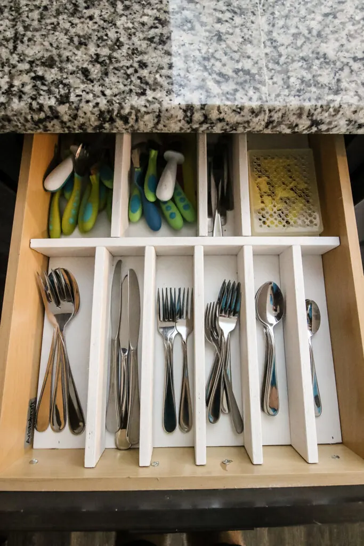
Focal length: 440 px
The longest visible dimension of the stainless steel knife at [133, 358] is 22.0 centimeters.
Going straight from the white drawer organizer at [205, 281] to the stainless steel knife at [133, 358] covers 13.7 centimeters.
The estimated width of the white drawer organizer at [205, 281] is 45.5 centimeters.
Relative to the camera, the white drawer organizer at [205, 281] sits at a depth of 59.3 centimeters.
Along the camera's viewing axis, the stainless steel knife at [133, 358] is 55.6 centimeters out.
